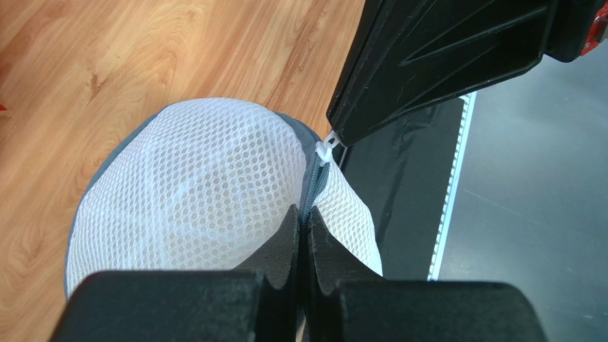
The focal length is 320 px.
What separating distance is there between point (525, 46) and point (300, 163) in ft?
0.332

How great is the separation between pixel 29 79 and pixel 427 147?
1.215ft

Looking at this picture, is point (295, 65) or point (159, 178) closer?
point (159, 178)

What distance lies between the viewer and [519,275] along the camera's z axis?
342 mm

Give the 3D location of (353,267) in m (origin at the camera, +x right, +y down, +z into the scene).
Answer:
(0.013, 0.025, 0.082)

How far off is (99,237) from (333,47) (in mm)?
287

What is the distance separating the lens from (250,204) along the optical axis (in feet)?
0.487

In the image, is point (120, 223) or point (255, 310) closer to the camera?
point (255, 310)

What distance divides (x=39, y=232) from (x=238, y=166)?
185 millimetres

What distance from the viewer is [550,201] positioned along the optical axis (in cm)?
38.2

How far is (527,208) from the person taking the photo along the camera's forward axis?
36.8cm

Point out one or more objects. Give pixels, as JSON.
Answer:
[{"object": "grey zipper band", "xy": [314, 182]}]

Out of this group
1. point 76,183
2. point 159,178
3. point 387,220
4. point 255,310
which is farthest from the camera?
point 387,220

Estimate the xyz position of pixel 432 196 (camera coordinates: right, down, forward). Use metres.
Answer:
(0.136, 0.027, 0.333)

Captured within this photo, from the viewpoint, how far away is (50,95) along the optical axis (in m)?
0.254

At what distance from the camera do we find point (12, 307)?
0.709 ft

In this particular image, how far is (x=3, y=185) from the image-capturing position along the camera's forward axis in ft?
0.757

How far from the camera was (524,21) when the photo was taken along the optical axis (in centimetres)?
10.8
